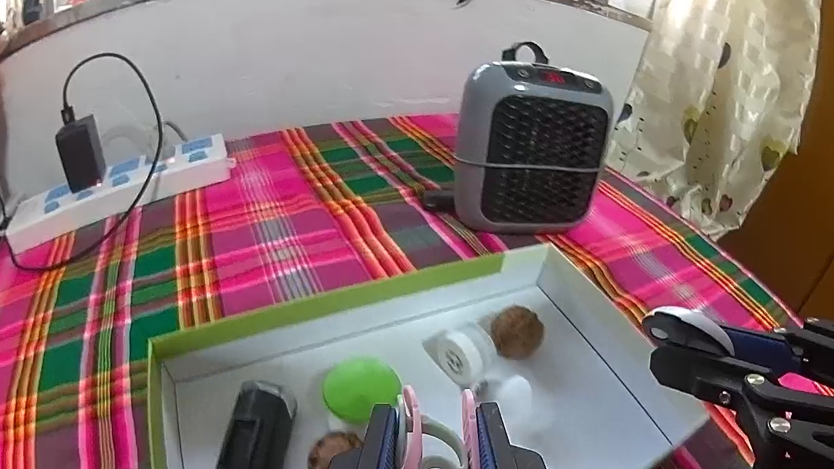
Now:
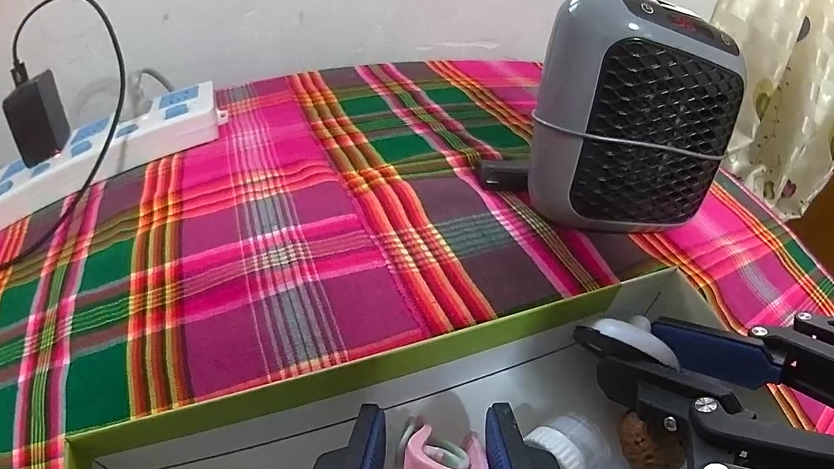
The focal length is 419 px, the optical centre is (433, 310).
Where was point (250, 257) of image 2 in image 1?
[264, 254]
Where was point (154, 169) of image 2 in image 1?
[182, 199]
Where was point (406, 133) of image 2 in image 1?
[370, 175]
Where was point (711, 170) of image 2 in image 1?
[589, 180]
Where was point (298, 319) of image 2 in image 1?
[298, 287]
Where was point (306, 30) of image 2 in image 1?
[292, 92]
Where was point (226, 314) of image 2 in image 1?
[250, 287]
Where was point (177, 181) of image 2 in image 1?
[202, 208]
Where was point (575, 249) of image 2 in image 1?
[489, 245]
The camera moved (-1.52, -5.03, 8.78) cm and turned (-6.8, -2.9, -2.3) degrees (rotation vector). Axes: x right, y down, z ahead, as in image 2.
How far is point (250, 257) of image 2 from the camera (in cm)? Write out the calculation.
Same point in image 1: (264, 254)
Lens distortion: too large to triangulate
Estimated depth ≈ 18.5 cm
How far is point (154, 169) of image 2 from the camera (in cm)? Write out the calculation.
Same point in image 1: (182, 199)
Lens distortion: too large to triangulate
Estimated depth ≈ 23.0 cm
